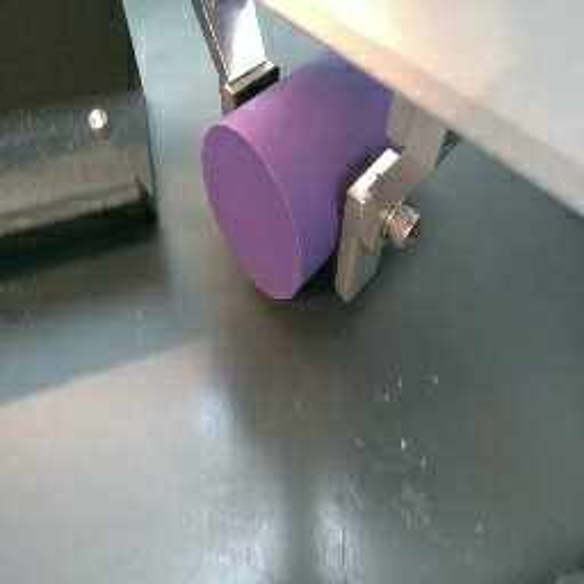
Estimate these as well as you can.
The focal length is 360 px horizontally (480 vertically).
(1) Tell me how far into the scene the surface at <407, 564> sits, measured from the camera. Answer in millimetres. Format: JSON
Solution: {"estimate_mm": 106}
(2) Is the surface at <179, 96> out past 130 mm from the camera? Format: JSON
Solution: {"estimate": true}
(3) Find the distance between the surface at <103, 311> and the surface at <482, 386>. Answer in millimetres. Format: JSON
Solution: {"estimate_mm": 148}
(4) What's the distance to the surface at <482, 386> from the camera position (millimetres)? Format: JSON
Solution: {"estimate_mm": 132}
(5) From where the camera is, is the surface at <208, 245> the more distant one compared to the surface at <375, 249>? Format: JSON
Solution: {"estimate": true}
